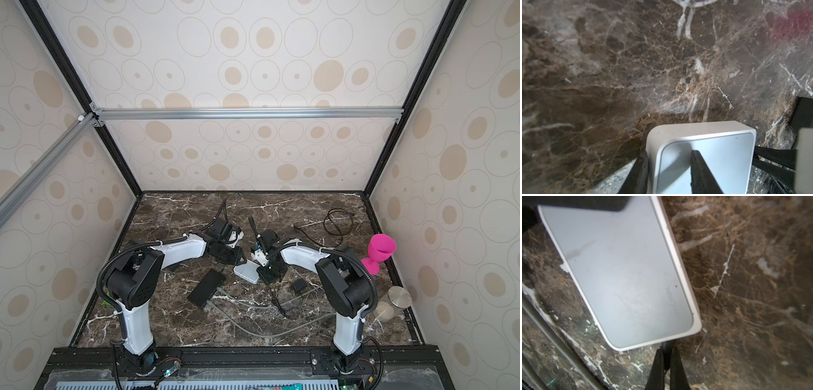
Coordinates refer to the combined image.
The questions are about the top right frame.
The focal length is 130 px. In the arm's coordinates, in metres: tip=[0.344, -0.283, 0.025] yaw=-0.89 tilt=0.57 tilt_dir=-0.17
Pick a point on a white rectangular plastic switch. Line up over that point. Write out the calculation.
White rectangular plastic switch: pixel (707, 149)
Spot straight below the gripper: (668, 160)
Error right in the image ≈ 0.030 m
Error up in the image ≈ 0.003 m
Image right, in the arm's axes = (cos(yaw), sin(yaw)) = (cos(-0.89), sin(-0.89)) = (0.629, -0.777)
Image up, in the arm's axes = (-sin(yaw), cos(yaw)) = (0.777, 0.629)
Move = error right × image right + error up × image up = 0.030 × (0.629, -0.777) + 0.003 × (0.777, 0.629) = (0.021, -0.021) m
New position = tip + move = (0.344, -0.283) + (0.021, -0.021) = (0.365, -0.304) m
Distance to move = √(0.021² + (-0.021)²) = 0.030 m
Lined up already (within 0.02 m)? 0.030 ≥ 0.02, so no
